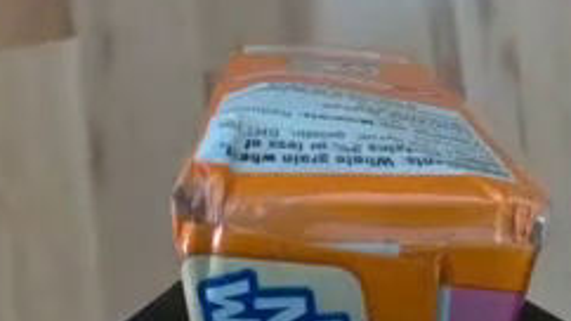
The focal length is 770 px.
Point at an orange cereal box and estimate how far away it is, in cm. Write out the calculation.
Location: (357, 211)
Opposite edges: (189, 319), (517, 319)
Size in pixels = 517 − 189 = 328 px
Actual size ≈ 3.4 cm
Distance from the camera = focal length × actual size / size in pixels = 770 × 3.4 / 328 = 8.0 cm
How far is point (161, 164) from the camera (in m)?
0.269
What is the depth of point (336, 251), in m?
0.078
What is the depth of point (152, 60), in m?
0.271
